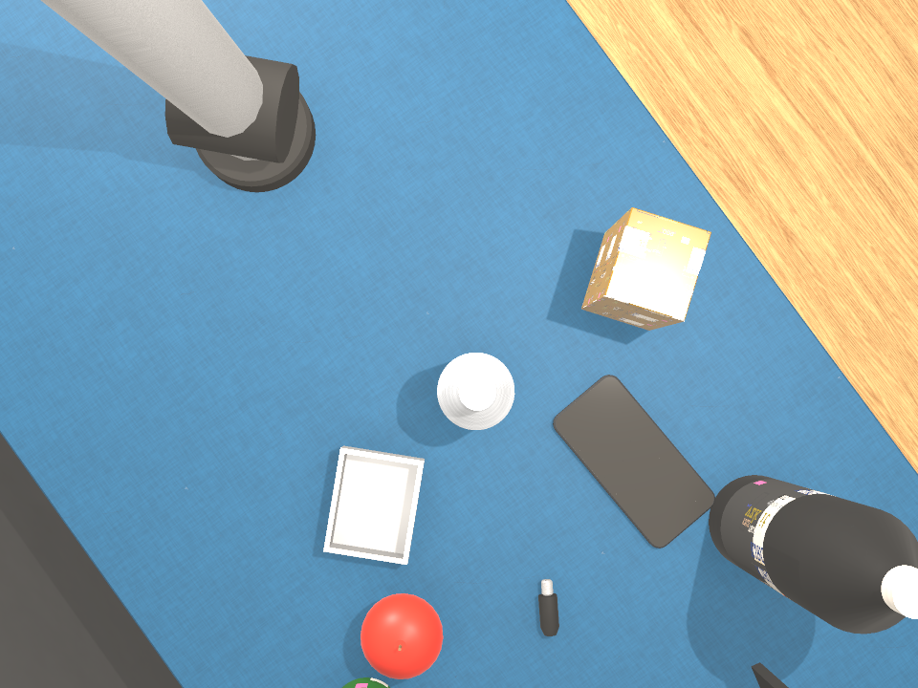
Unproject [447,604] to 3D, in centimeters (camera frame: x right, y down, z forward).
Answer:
(-1.1, 24.2, 89.9)

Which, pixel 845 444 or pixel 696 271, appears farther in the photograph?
pixel 845 444

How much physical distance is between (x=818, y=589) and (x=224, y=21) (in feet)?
2.340

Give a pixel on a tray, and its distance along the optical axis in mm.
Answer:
[374,505], 899 mm

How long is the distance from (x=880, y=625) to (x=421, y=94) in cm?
59.5

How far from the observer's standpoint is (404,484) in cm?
90.0

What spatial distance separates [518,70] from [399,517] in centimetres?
43.6

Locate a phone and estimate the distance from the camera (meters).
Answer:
(634,461), 0.898 meters

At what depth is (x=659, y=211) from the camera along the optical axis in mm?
916

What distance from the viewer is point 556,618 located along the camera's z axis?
88.4 centimetres

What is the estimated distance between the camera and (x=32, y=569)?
992 mm

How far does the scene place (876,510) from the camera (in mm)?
672

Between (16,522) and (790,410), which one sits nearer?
(790,410)

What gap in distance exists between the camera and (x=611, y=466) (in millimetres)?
898

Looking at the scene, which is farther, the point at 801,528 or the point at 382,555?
the point at 382,555

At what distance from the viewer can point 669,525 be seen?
896 mm

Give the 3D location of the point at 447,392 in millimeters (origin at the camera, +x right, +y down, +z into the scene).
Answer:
(-10, 40, 799)

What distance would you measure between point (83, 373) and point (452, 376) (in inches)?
14.19

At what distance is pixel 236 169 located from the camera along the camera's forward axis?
0.877 metres
